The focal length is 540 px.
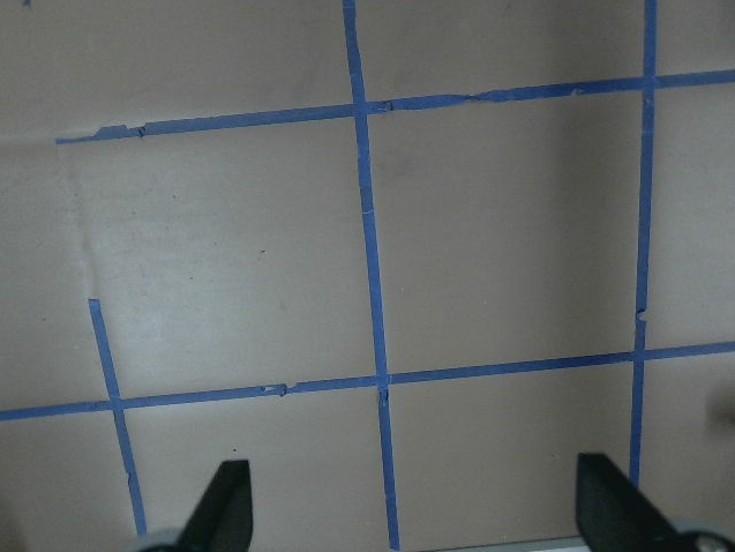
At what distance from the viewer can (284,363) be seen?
492 millimetres

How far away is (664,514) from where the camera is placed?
1.783ft

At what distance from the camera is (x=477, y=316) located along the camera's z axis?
1.591ft

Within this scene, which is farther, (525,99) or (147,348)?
(147,348)

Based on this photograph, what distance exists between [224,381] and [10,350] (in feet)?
0.633

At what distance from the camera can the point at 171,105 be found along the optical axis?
1.426 ft

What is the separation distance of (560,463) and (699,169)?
0.299m

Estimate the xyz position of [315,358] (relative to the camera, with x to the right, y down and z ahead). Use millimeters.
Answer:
(-48, 76, 492)

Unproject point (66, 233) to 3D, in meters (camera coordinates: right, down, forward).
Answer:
(-0.257, -0.036, 0.459)

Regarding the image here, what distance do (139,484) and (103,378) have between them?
4.51 inches

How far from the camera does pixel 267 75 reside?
0.430 m

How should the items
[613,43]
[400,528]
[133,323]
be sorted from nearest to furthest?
[613,43] < [133,323] < [400,528]

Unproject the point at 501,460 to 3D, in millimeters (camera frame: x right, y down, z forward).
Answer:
(131, 180, 523)

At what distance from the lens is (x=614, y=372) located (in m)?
0.502

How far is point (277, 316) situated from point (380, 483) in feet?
0.643

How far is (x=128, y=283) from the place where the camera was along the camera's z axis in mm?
471

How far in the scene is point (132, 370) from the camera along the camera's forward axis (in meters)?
0.491

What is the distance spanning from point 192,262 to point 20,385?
20.2 cm

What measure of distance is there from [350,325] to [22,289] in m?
0.289

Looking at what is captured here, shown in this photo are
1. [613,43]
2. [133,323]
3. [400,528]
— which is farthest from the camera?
[400,528]

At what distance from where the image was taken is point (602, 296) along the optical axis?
1.582 feet

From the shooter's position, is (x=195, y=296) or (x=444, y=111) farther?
(x=195, y=296)
